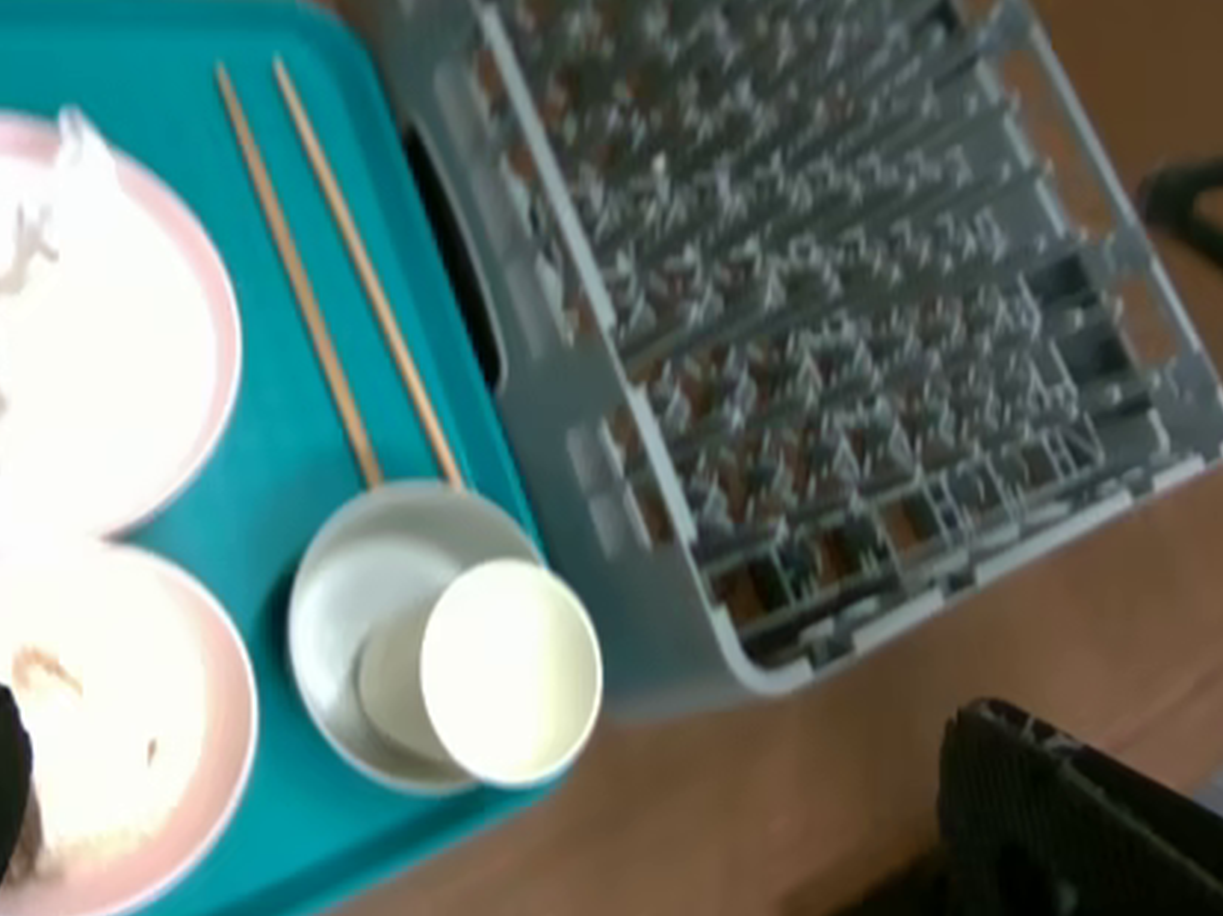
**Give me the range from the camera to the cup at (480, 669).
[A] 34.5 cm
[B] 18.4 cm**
A

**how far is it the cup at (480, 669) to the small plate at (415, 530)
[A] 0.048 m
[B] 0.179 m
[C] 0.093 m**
C

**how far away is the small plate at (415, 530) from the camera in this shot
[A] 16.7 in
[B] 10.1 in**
A

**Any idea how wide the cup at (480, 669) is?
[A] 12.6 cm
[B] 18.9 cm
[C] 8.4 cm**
C

